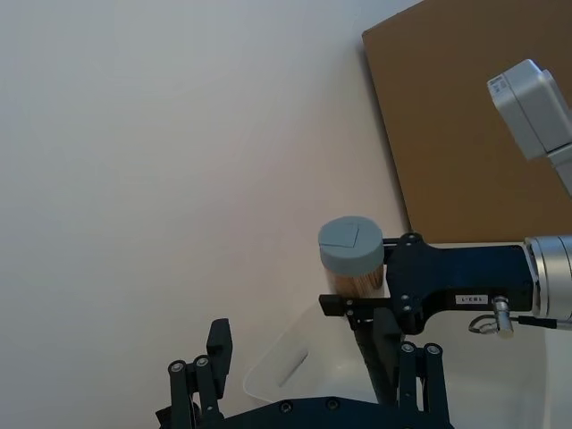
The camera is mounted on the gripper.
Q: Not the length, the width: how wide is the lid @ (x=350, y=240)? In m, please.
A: Around 0.047 meters.
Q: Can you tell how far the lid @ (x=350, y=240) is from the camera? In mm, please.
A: Around 272 millimeters.
